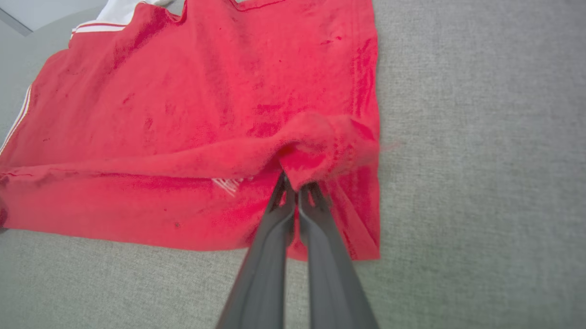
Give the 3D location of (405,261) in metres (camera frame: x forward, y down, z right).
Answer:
(0.123, 0.051, 0.059)

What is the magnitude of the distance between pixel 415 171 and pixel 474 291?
0.07 metres

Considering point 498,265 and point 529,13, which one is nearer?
point 498,265

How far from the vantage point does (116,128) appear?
8.57 inches

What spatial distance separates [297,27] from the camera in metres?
0.20

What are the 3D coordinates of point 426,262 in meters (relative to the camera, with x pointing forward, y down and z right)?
(0.120, 0.051, 0.069)

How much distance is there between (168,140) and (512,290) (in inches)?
9.45

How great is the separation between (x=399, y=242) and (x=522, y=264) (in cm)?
5.8

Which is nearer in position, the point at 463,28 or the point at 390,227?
the point at 390,227

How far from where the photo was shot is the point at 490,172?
126 millimetres

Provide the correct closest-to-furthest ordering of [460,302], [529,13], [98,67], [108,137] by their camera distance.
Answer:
[460,302]
[529,13]
[108,137]
[98,67]

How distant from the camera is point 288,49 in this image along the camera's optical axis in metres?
0.19

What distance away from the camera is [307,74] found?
6.94 inches

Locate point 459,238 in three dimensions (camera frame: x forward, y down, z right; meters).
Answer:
(0.120, 0.039, 0.086)

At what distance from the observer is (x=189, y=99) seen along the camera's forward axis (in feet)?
0.67

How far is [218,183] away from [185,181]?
2.6cm

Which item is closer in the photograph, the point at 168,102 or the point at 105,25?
the point at 168,102

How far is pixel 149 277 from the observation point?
161 mm

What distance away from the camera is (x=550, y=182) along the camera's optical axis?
11.7cm

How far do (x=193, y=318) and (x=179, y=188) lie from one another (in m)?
0.08

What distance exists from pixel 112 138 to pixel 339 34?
0.724ft

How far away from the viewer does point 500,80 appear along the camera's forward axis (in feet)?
0.47

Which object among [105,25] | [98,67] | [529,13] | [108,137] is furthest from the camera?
[105,25]
